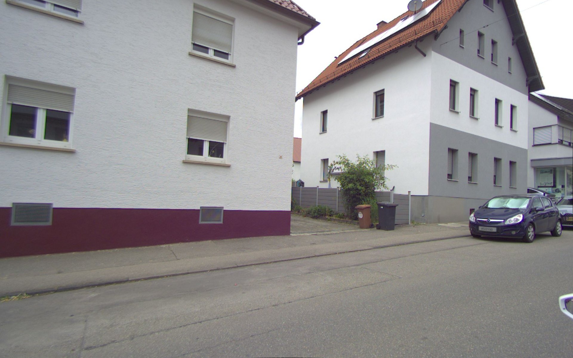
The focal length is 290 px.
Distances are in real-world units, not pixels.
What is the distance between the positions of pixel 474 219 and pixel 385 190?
352 centimetres

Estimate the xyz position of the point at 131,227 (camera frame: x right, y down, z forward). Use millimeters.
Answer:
(-3937, 1113, 7378)

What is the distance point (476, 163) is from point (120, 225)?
16423 mm

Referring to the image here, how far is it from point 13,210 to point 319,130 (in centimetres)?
1674

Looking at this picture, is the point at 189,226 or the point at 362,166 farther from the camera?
the point at 362,166

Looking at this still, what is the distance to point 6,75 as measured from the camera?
6.32m

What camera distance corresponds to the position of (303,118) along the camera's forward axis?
73.4 ft

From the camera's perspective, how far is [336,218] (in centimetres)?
1387

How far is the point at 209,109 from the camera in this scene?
330 inches

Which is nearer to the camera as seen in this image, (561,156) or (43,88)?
(43,88)

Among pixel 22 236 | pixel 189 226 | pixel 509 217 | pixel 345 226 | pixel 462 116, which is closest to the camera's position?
pixel 22 236

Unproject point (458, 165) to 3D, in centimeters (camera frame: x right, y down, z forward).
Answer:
(850, -78, 1470)

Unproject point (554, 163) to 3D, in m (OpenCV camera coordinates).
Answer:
(20.40, -1.28, 22.51)

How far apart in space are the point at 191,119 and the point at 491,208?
9.95 m

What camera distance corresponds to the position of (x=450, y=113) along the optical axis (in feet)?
47.2

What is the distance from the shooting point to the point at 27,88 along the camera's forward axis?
6451mm

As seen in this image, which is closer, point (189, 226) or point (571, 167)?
point (189, 226)

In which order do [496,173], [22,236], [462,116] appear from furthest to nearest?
[496,173], [462,116], [22,236]

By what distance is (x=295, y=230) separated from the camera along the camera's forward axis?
34.0 ft

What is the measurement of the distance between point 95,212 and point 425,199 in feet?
41.1

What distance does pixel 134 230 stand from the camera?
740cm

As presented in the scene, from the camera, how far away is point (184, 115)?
811cm

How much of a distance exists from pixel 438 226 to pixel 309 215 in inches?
248
